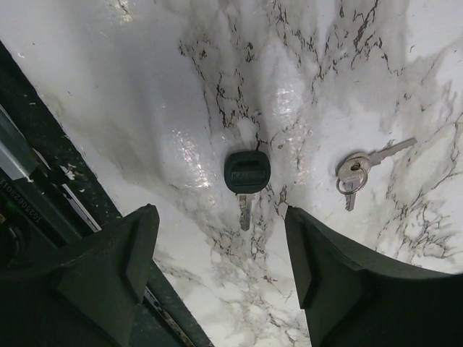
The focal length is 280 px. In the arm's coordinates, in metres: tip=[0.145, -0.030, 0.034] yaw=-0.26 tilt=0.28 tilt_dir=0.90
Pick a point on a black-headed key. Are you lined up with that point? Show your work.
Black-headed key: pixel (247, 177)
Going straight down, the gripper lands at: (217, 183)
Error right in the image ~ 0.016 m
Error up in the image ~ 0.009 m
Image right, in the arm's axes = (cos(yaw), sin(yaw)) = (cos(-0.26), sin(-0.26)) = (0.966, -0.257)
Image up, in the arm's axes = (-sin(yaw), cos(yaw)) = (0.257, 0.966)
Move = error right * image right + error up * image up = 0.016 * (0.966, -0.257) + 0.009 * (0.257, 0.966) = (0.018, 0.005) m
Goal = tip + move = (0.145, -0.030) + (0.018, 0.005) = (0.163, -0.025) m
Length of the move = sqrt(0.018**2 + 0.005**2) = 0.019 m
Lined up (within 0.02 m)? 0.019 < 0.02, so yes
